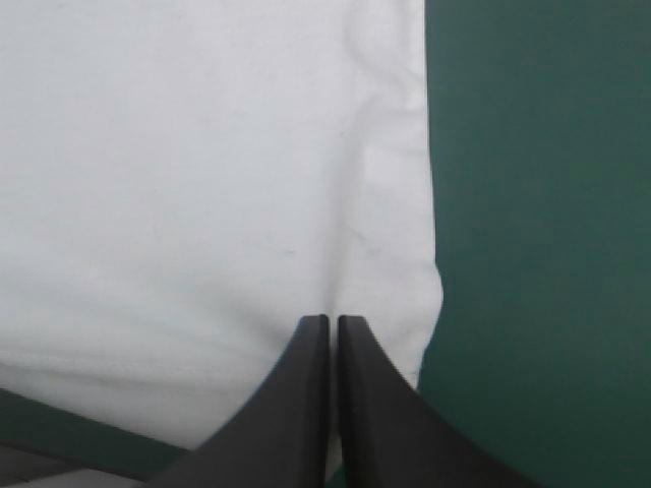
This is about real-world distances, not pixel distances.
### Please determine how far apart the point at <583, 299> and the point at <514, 90> are.
9.7 centimetres

### From the camera, how far is the point at <514, 90>?
22.5 centimetres

### From where this photo was taken, how far away is the point at <261, 412>?
7.9 centimetres

### Camera-to-point at <526, 437> range?
22.4 centimetres

